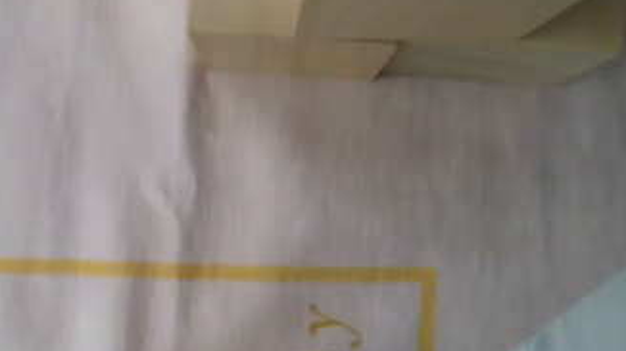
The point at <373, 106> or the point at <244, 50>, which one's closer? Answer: Should be the point at <244, 50>.
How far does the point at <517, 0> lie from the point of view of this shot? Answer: 189 mm.
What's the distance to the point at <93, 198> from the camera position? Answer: It's roughly 287 mm from the lens.
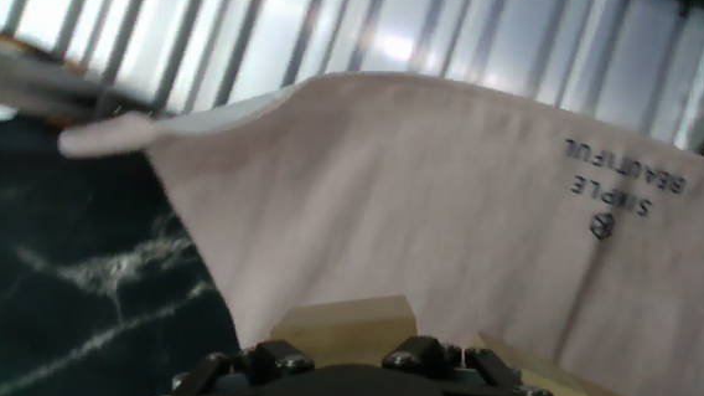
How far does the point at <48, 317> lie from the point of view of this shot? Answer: 395 mm.
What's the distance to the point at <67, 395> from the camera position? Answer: It's roughly 395 mm from the lens.
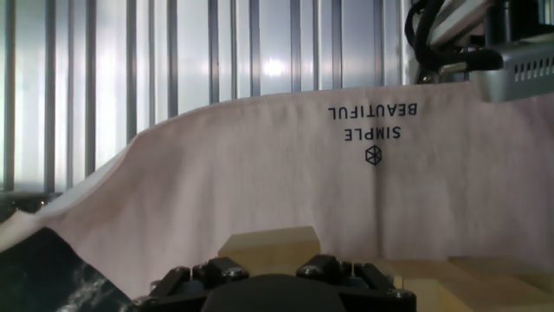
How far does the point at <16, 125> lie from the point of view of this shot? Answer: 380 mm.
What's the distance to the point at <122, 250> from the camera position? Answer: It's roughly 371 mm from the lens.
